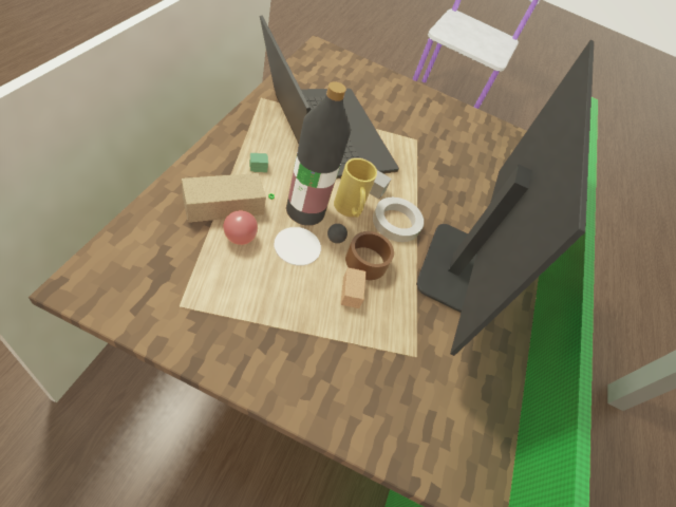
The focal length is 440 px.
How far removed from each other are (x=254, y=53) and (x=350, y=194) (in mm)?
834

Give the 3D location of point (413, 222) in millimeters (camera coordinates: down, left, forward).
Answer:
(-72, -174, 1025)

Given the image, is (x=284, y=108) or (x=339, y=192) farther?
(x=284, y=108)

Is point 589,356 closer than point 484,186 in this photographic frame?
Yes

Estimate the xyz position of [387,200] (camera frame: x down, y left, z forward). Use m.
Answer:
(-0.124, -0.114, 1.030)

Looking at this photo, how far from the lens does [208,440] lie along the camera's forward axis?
53.26 inches

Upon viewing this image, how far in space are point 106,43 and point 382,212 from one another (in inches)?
25.78

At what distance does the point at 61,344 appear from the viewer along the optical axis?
3.958ft

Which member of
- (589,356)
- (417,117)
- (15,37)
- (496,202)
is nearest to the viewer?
(589,356)

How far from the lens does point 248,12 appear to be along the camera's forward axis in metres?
1.339

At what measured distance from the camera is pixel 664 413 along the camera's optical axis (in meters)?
1.795

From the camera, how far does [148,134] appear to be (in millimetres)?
1142

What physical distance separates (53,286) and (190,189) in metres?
0.291

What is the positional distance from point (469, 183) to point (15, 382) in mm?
1439

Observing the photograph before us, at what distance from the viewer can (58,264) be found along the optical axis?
3.416 feet

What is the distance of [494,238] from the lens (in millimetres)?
819

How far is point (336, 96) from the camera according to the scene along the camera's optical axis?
0.741m
